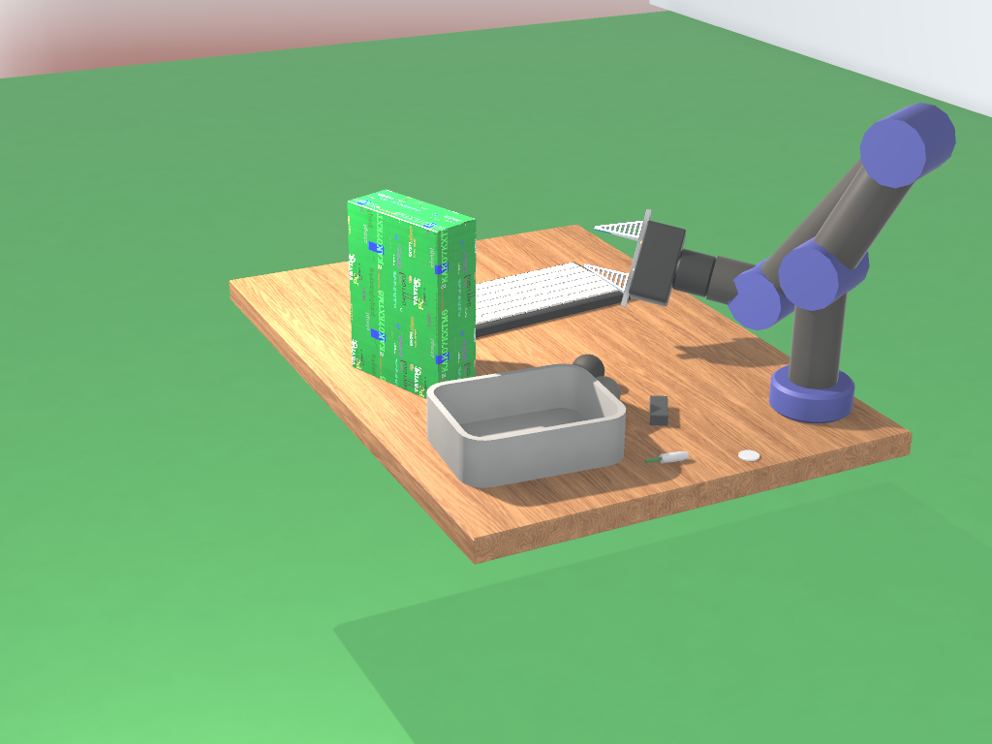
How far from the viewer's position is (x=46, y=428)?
3.29 metres

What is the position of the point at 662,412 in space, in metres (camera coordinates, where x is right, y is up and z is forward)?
(0.185, -0.045, 1.797)

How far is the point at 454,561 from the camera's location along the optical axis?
111.80 inches

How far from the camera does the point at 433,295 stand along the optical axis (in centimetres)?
178.9

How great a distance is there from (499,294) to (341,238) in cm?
228.9

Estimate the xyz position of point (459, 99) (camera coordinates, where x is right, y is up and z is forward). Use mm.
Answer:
(-127, 955, 5644)

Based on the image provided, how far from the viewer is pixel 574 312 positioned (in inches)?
82.14

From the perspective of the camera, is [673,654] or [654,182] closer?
[673,654]

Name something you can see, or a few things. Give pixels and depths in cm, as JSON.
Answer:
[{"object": "block", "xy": [658, 410], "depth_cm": 180.1}, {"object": "plug", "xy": [669, 457], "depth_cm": 171.1}]

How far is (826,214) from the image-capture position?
1.76m

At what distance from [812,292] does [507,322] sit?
43.4 cm

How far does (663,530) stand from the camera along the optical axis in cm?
294.5

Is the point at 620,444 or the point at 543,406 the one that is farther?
the point at 543,406

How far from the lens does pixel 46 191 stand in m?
4.68

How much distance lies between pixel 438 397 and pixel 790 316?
225.7 cm

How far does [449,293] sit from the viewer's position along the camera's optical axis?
1.80m

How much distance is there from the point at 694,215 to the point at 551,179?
1.648 ft
